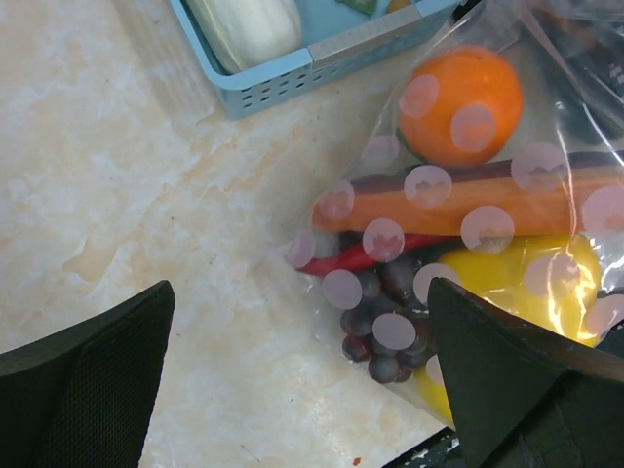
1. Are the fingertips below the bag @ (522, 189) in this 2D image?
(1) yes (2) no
1
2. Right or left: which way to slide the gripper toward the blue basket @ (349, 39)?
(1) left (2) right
2
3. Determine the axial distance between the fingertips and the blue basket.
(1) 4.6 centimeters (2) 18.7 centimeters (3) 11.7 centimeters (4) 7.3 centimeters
2
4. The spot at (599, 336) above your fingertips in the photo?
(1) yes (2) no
2
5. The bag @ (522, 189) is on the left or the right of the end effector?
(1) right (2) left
1
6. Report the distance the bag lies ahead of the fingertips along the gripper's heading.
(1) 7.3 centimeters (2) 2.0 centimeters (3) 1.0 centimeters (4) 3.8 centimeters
1
